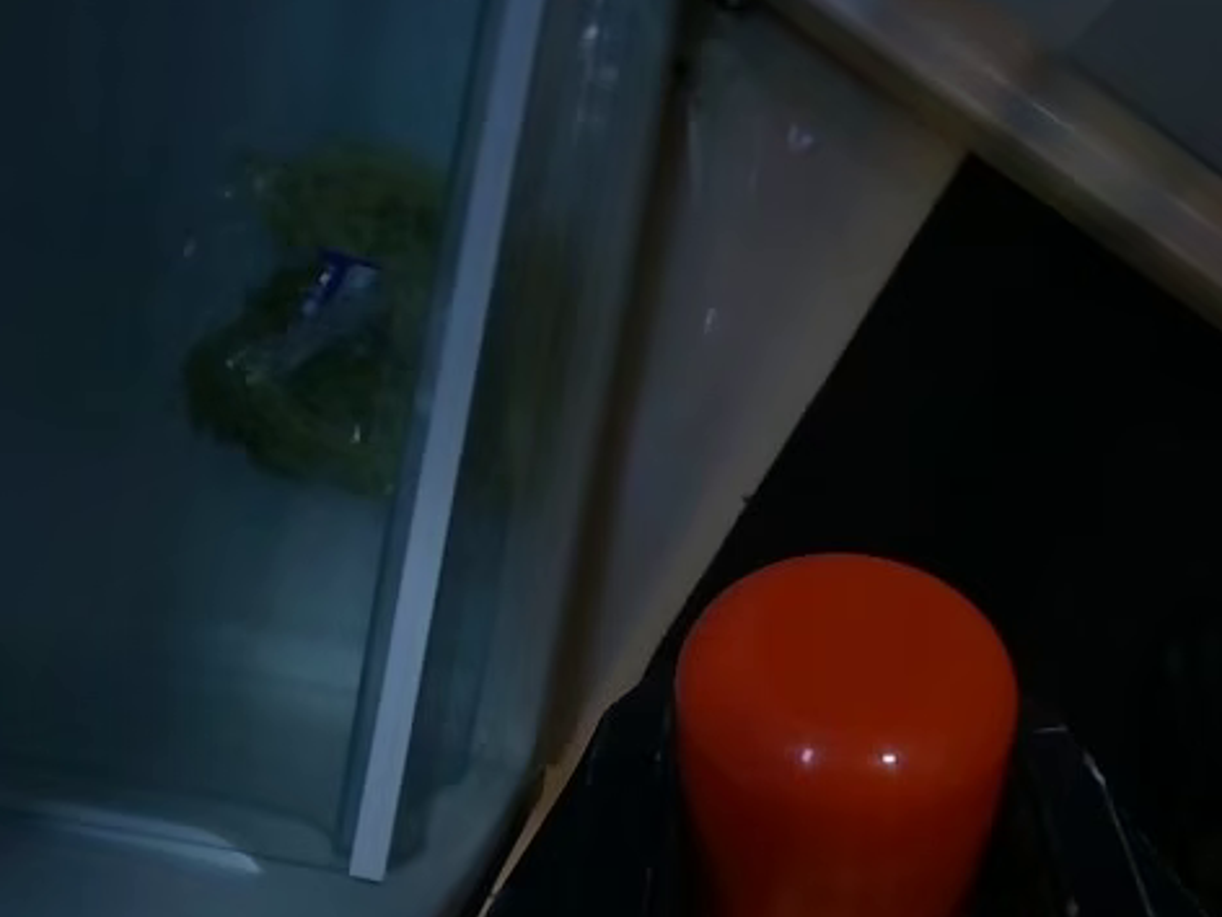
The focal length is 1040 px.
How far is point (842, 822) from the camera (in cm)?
7.0
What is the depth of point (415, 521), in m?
0.307
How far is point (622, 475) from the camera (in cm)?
61.1
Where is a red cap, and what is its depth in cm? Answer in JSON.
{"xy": [842, 687], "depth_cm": 7.3}
